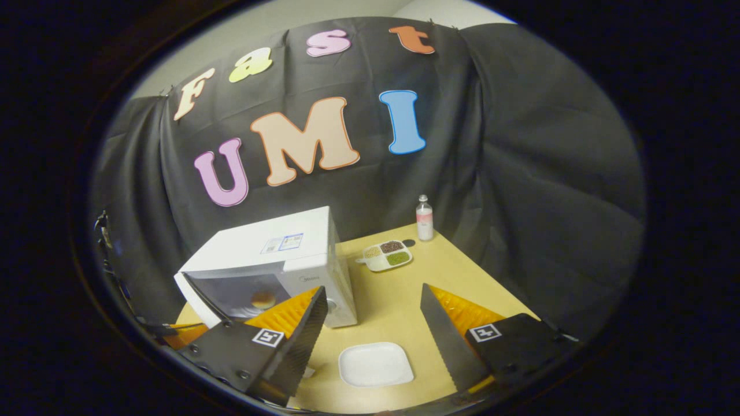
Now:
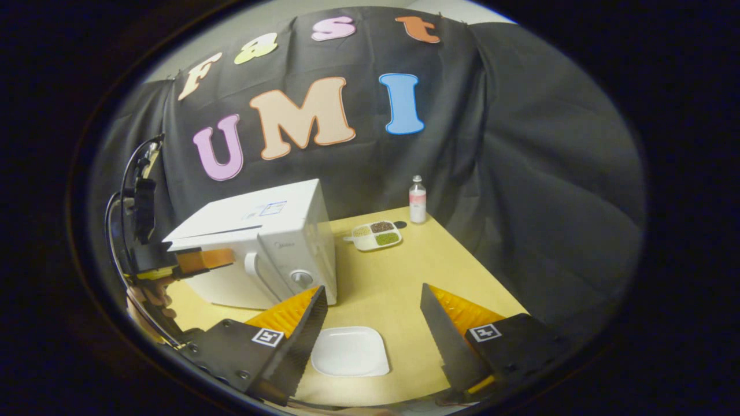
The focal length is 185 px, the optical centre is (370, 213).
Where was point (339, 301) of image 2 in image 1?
[360, 320]
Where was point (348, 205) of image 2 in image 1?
[357, 227]
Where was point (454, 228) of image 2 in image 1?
[459, 241]
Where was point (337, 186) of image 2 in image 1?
[345, 209]
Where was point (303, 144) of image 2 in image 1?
[308, 169]
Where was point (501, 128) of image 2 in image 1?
[500, 138]
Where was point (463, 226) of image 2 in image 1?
[469, 238]
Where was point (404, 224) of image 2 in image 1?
[413, 242]
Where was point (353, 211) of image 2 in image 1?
[362, 232]
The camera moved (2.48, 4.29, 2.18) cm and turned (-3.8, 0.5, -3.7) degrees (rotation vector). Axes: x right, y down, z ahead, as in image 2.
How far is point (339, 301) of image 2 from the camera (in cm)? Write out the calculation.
In image 1: (360, 320)
Lens distortion: too large to triangulate
Depth by eye ≈ 38.6 cm
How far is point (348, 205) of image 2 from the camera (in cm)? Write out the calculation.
In image 1: (357, 227)
Lens distortion: small
Corrected for the turn = (357, 227) rotated by (3.8, -0.5, 3.7) degrees = (355, 214)
Parallax in y = 214 - 205 = 9 px, too small to triangulate
Depth by eye ≈ 75.4 cm
